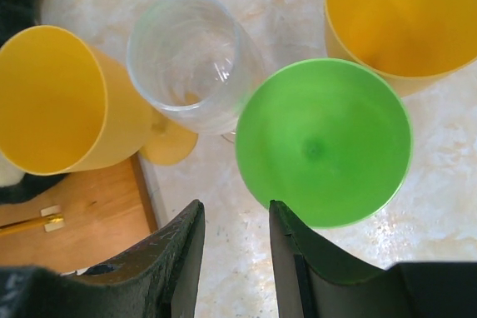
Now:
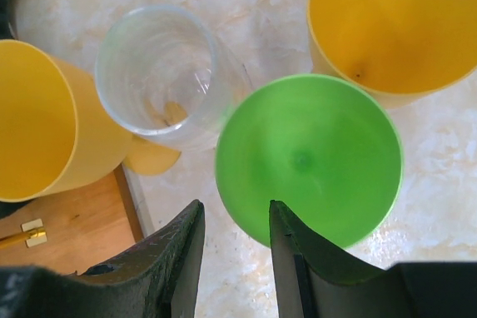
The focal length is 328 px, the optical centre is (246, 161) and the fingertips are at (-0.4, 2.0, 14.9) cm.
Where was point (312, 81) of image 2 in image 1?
[328, 65]
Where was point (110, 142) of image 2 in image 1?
[132, 128]
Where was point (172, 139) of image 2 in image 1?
[193, 117]
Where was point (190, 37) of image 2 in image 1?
[214, 25]
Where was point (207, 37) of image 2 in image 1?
[233, 24]
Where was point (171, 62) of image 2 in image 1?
[190, 53]
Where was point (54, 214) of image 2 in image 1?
[72, 200]
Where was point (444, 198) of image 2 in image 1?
[451, 192]
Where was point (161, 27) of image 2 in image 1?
[190, 13]
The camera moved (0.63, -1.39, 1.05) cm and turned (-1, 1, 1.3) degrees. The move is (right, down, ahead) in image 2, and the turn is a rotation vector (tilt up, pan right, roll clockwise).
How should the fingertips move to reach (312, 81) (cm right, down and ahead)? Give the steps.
Match in image 1: (328, 65)
Lens distortion: small
With the camera's turn undone = (328, 65) rotated by (1, -1, -1.3) degrees = (320, 57)
Disparity in y = 57 − 81 = -24 px
Pixels from centre = 57 − 161 = -104 px
Depth = (focal length × move down − pixels from centre × move ahead) / disparity = (328 × (-1.39) − (-104) × 1.05) / (-24) = (-455.92 − (-109.2)) / (-24) = -346.72 / (-24) = 14.4 cm
Right of the camera = (x − centre x) × depth / focal length = (312 − 246) × 14.4 / 328 = 2.9 cm
Down from the camera = (y − centre y) × depth / focal length = (81 − 161) × 14.4 / 328 = -3.5 cm
Offset = (right, down, depth) − fingertips = (2.9, -3.5, 14.4) − (-0.4, 2.0, 14.9) = (3.3, -5.5, -0.5) cm
Between the fingers? no
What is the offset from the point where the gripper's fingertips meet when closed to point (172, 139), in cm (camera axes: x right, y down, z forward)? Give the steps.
Match in image 1: (193, 117)
Lens distortion: small
With the camera's turn undone = (193, 117) rotated by (1, -1, -1.3) degrees = (186, 112)
Disparity in y = 112 − 139 = -27 px
Pixels from centre = 112 − 161 = -49 px
Depth = (focal length × move down − pixels from centre × move ahead) / disparity = (328 × (-1.39) − (-49) × 1.05) / (-27) = (-455.92 − (-51.45)) / (-27) = -404.47 / (-27) = 15.0 cm
Right of the camera = (x − centre x) × depth / focal length = (172 − 246) × 15.0 / 328 = -3.4 cm
Down from the camera = (y − centre y) × depth / focal length = (139 − 161) × 15.0 / 328 = -1.0 cm
Offset = (right, down, depth) − fingertips = (-3.4, -1.0, 15.0) − (-0.4, 2.0, 14.9) = (-3.0, -3.0, 0.1) cm
Between the fingers? no
